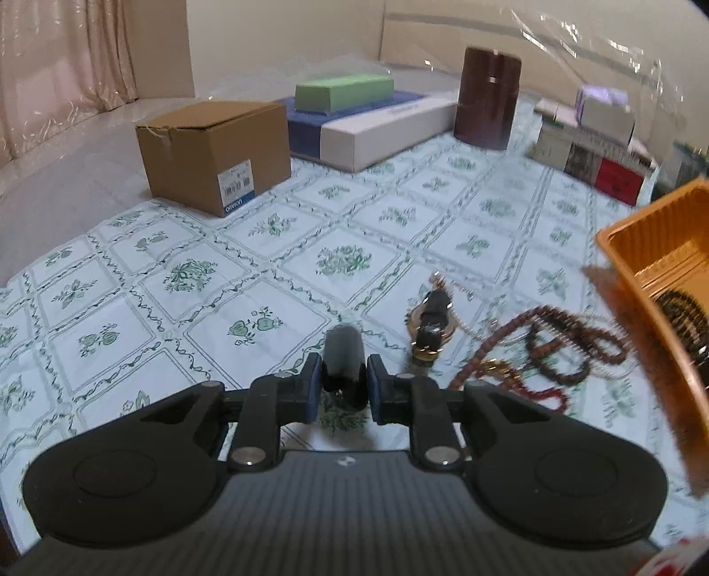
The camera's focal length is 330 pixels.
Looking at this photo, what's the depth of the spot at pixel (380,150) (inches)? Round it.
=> 17 inches
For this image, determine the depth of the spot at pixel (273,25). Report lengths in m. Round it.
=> 1.00 metres
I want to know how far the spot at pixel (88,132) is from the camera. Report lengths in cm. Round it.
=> 83 centimetres
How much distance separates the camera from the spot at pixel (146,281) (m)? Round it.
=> 0.25 metres
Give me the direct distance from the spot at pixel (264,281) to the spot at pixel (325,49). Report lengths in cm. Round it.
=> 152 centimetres
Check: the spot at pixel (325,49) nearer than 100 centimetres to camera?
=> nope
